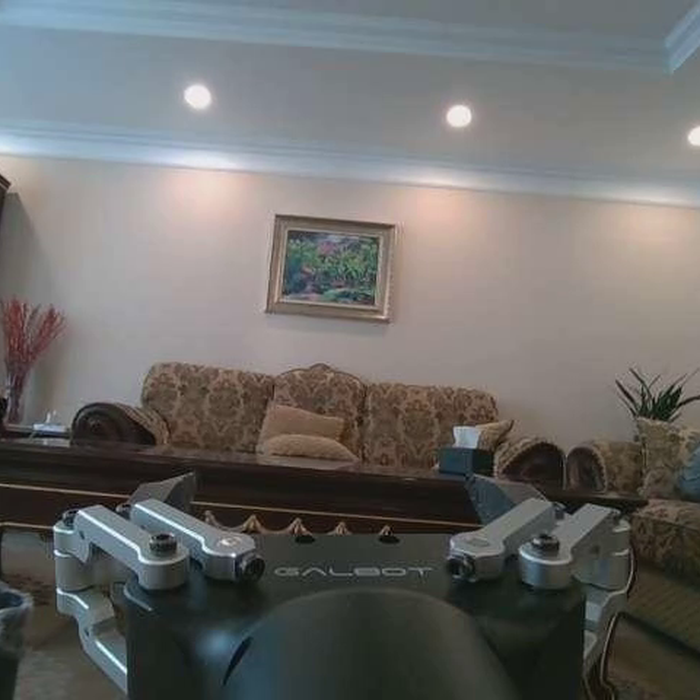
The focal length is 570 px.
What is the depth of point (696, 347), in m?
3.644
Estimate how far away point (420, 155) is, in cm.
382.5
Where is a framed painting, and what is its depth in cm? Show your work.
Position in the image: (330, 263)
Edge pixels: (271, 263), (391, 273)
Size in pixels = √((391 - 271)² + (273 - 263)²) = 120 px
Real size ≈ 77.5 cm
Depth = focal length · real size / size in pixels = 570 · 77.5 / 120 = 368.1 cm
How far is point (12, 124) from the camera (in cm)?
382.8
